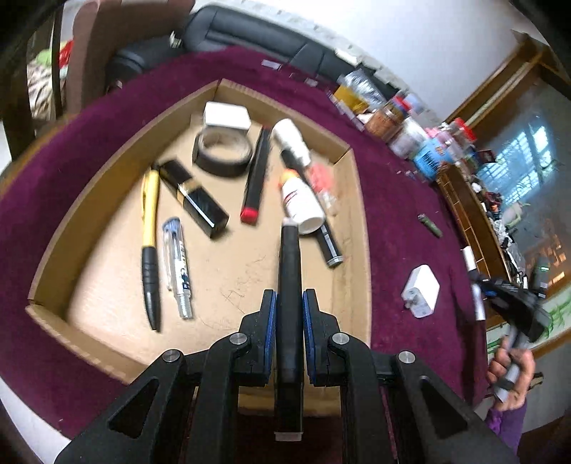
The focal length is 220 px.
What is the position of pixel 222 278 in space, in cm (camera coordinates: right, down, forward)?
(-4.2, 2.5, 14.0)

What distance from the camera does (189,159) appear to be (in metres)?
0.174

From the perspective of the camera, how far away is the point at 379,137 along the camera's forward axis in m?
0.489

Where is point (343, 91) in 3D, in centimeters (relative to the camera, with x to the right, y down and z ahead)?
(16.2, -42.5, 50.0)

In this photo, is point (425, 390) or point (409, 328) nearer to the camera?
point (425, 390)

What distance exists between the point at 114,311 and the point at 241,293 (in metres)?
0.086

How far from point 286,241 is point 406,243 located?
0.774 ft

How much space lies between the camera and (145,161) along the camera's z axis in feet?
0.474

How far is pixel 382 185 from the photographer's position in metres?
0.354

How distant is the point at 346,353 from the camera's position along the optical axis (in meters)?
0.068

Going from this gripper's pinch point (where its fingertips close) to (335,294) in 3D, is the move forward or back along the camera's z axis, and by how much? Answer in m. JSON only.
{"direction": "forward", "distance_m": 0.048}

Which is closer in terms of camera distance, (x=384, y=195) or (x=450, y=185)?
(x=384, y=195)

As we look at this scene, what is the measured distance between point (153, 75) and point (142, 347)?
345 mm

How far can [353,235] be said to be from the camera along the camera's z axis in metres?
0.198

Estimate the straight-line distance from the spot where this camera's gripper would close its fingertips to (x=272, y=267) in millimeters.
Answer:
38

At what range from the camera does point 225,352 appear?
68 millimetres

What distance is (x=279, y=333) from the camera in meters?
0.100

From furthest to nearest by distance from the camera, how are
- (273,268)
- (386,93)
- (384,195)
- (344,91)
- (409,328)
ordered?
1. (386,93)
2. (344,91)
3. (384,195)
4. (409,328)
5. (273,268)

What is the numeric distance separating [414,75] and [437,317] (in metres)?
1.846

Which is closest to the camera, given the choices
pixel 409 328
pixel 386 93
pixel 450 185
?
pixel 409 328

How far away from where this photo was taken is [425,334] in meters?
0.225

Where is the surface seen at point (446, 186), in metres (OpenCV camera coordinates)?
(1.033, -0.356, 1.106)

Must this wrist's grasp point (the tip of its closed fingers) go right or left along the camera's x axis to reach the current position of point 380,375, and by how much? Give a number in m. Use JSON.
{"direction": "right", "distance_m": 0.033}

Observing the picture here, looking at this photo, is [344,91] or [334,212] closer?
[334,212]

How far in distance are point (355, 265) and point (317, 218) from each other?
5.1cm

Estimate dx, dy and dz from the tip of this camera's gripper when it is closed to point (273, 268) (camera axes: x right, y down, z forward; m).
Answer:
(-0.010, -0.014, 0.033)

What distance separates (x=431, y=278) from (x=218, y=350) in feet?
0.902
